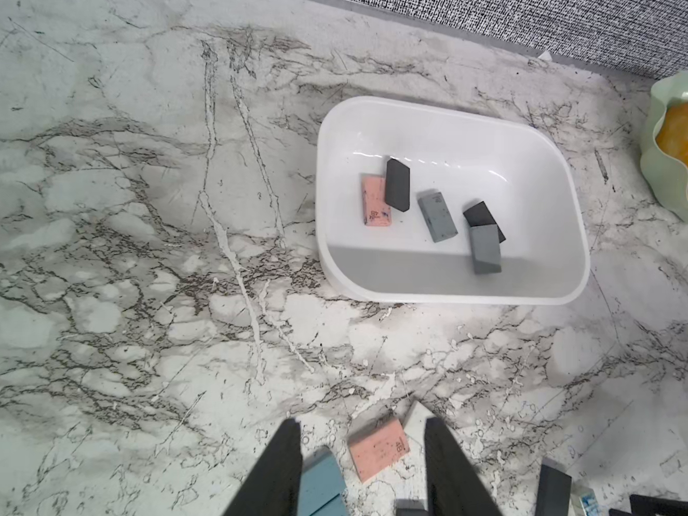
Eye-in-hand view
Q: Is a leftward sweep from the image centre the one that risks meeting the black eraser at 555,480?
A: No.
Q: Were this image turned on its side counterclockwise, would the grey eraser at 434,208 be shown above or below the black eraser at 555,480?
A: Below.
